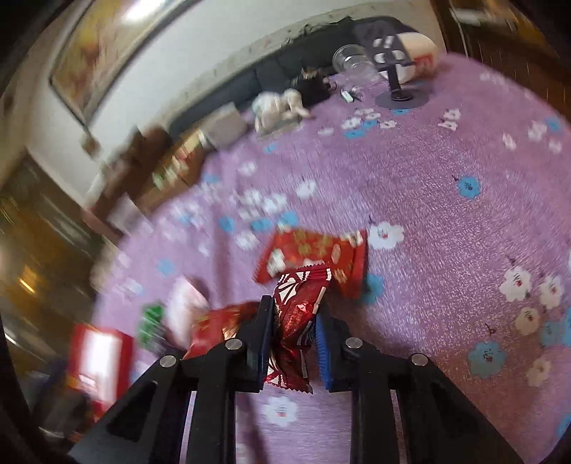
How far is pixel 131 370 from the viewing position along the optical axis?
0.190m

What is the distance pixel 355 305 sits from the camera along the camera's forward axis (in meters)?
0.129

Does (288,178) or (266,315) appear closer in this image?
(266,315)

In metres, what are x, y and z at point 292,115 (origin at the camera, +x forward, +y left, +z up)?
(0.304, -0.002, 0.205)

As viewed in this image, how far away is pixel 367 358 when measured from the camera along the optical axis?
0.067 m

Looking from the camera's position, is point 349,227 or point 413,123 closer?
point 349,227

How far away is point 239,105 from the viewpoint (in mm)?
1153

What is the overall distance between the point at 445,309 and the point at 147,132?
6.236ft

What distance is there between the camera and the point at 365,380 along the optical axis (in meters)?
0.057

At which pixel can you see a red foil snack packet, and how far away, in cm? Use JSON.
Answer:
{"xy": [294, 321], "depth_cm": 9.8}

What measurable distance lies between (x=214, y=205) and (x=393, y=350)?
0.814 ft

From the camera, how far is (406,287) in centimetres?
11.8

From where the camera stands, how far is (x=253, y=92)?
3.550 feet

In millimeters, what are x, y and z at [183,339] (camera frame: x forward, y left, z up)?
(172, 99, -87)

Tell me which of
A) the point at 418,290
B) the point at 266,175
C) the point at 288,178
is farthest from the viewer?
the point at 266,175

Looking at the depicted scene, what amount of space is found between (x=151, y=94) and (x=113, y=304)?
5.935 feet

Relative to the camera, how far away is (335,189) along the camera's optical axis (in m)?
0.189

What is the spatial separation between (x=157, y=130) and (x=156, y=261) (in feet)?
5.616
